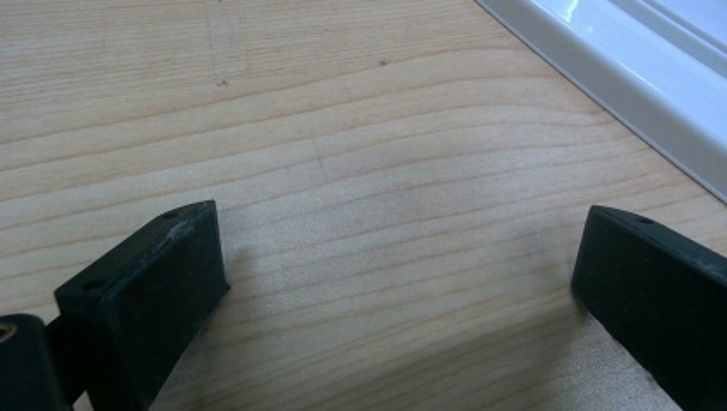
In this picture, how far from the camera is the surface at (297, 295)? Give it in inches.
3.7
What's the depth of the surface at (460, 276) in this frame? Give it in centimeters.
9.8
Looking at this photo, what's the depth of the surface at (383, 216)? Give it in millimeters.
105
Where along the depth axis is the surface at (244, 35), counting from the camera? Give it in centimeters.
13.5
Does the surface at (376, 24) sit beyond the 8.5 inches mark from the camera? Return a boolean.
false
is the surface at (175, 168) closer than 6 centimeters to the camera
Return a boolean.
false
